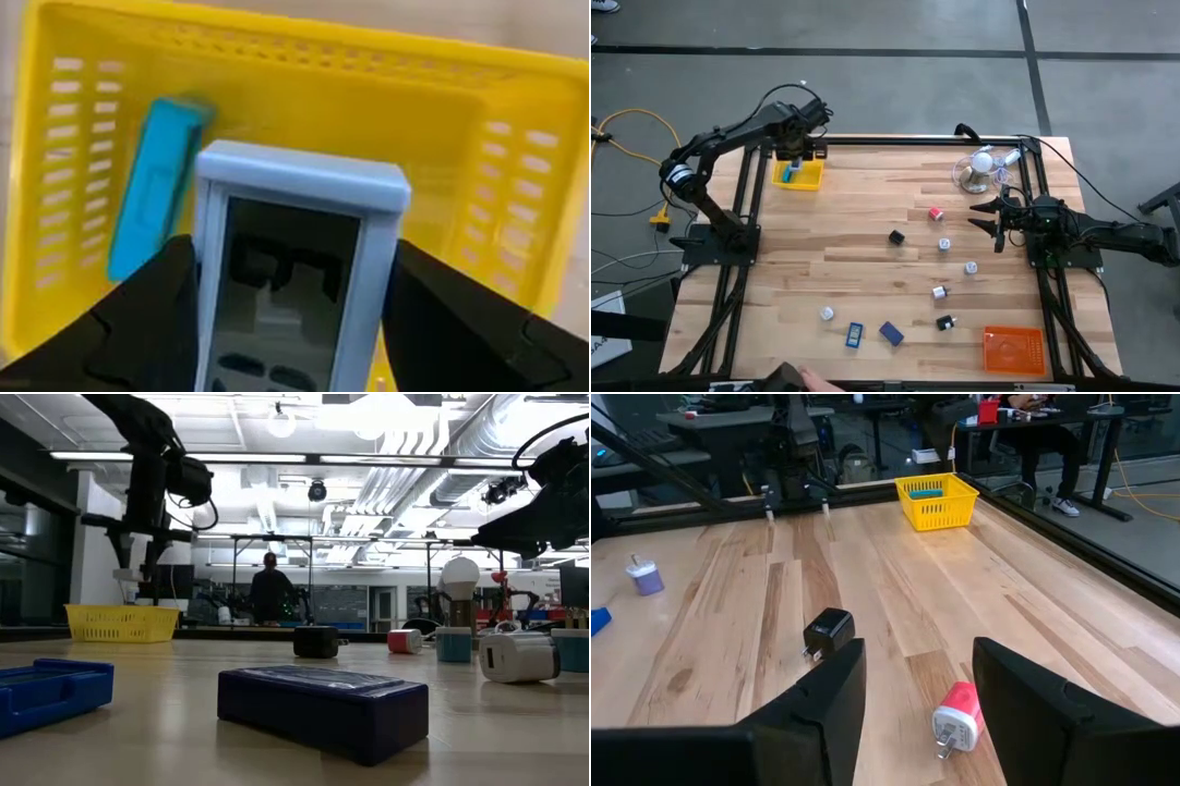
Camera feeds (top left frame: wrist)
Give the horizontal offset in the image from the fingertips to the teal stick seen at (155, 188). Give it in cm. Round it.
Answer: It's 4 cm left.
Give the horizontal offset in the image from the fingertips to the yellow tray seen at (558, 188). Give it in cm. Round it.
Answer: It's 7 cm right.
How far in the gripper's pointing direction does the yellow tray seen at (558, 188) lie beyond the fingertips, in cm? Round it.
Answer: Roughly 4 cm.
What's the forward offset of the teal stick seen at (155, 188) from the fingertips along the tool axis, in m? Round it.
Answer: About 0.07 m along the axis.
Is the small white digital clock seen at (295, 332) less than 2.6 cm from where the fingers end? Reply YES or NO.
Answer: YES
